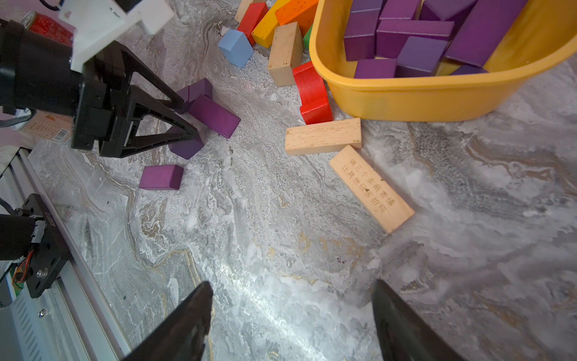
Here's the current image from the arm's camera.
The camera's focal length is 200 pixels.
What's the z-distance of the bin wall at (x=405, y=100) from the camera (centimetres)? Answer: 14.8
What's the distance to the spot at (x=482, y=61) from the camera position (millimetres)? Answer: 154
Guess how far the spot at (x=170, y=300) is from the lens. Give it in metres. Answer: 0.221
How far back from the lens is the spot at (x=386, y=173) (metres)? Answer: 0.181
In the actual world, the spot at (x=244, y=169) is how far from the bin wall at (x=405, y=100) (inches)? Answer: 6.7
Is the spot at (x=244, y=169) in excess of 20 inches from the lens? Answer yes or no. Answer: No
